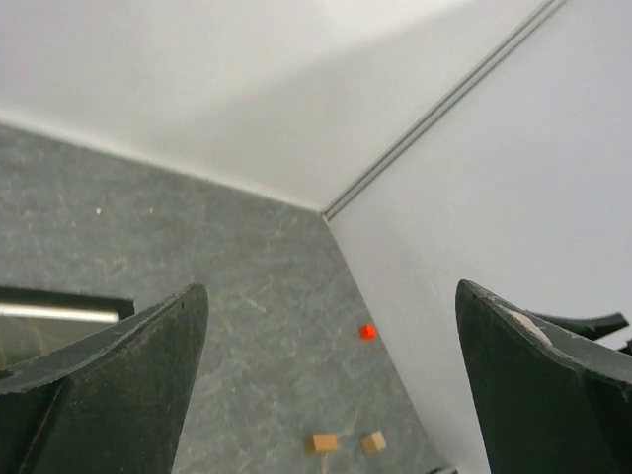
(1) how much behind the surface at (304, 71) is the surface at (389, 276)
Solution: approximately 23.9 cm
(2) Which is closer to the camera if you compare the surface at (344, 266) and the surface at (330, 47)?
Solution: the surface at (330, 47)
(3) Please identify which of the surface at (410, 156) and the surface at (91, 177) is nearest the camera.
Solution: the surface at (91, 177)
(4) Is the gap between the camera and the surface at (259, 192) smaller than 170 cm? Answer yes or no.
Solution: yes
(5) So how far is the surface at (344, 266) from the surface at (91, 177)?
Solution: approximately 63.1 cm
